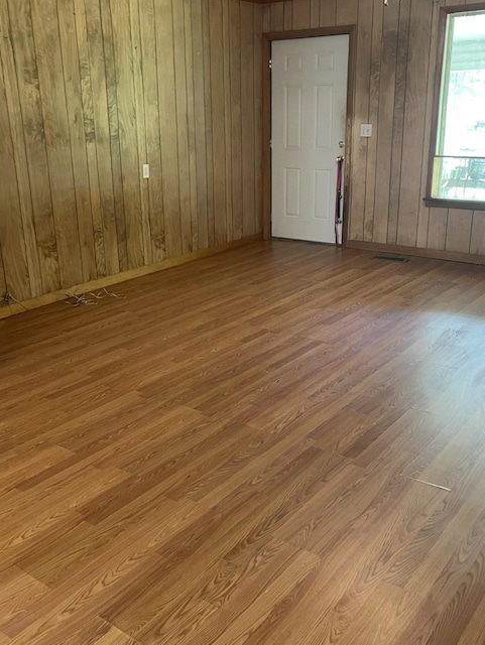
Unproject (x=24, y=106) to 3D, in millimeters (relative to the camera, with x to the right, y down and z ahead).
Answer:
(-1546, -1535, 4369)

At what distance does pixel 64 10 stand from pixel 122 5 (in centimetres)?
59

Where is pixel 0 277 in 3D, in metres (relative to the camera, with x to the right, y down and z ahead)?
(-1.74, -0.32, 4.44)

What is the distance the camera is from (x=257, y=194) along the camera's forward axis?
268 inches

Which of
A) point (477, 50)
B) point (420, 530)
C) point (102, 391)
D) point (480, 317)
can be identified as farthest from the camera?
point (477, 50)

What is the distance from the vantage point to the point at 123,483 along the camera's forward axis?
2.45 metres

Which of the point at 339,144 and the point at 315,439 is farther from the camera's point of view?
the point at 339,144

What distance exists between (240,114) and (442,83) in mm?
1972

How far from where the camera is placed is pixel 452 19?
5.40m

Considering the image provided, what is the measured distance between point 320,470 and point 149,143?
3.77 meters

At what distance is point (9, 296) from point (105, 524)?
9.07ft

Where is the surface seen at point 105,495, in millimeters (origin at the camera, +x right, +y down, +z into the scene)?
(-525, 662, 2377)

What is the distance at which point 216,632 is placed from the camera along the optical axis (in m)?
1.74

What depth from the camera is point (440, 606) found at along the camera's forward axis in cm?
183

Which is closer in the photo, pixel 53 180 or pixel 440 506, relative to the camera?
pixel 440 506

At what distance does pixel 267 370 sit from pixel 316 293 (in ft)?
5.13

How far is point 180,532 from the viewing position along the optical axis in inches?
85.0

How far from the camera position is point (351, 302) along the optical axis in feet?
15.3

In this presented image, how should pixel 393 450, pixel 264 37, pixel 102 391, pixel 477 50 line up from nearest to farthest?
pixel 393 450 → pixel 102 391 → pixel 477 50 → pixel 264 37

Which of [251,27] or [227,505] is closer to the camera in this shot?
[227,505]

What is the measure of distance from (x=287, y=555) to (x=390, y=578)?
328 millimetres

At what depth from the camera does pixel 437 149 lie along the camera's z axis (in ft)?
18.8

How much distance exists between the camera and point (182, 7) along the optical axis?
5421mm
